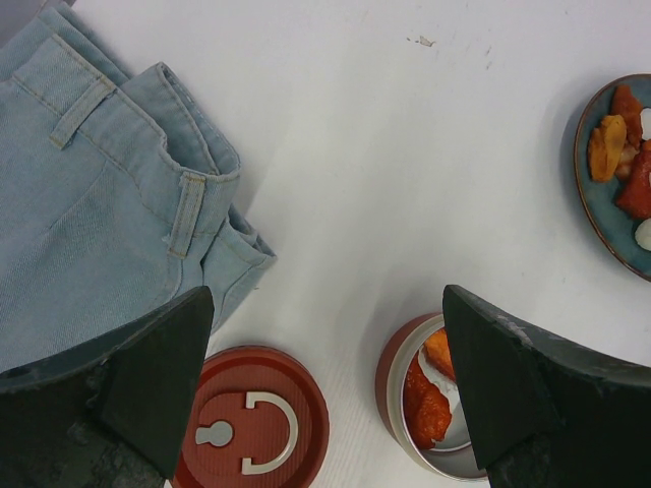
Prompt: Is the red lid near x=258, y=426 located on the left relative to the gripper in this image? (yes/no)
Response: yes

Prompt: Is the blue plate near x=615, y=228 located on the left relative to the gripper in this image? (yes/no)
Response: no

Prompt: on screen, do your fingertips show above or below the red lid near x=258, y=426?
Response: above

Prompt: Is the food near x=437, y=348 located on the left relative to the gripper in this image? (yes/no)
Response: no

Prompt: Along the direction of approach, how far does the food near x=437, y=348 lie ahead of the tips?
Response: 1.9 inches

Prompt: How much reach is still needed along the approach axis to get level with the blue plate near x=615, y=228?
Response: 6.4 inches

